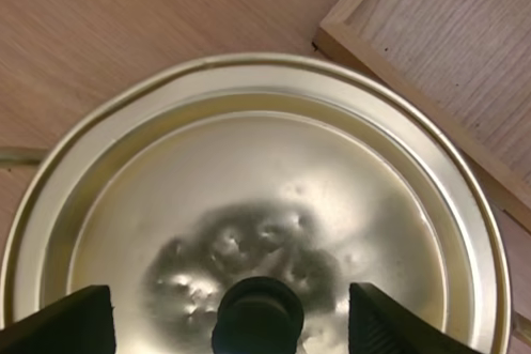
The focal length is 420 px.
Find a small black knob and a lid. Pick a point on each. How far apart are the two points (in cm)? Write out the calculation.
Small black knob: pixel (259, 326), depth ~ 11.2 cm
Lid: pixel (237, 168), depth ~ 14.1 cm
Gap in the image plane ~ 4.5 cm
Depth gap = 14.1 - 11.2 = 2.9 cm
Total distance = sqrt(gap in the image plane**2 + depth gap**2) = sqrt(4.5**2 + 2.9**2) = 5.4 cm
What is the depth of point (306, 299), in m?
0.137
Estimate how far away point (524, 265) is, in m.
0.215
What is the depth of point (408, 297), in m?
0.142
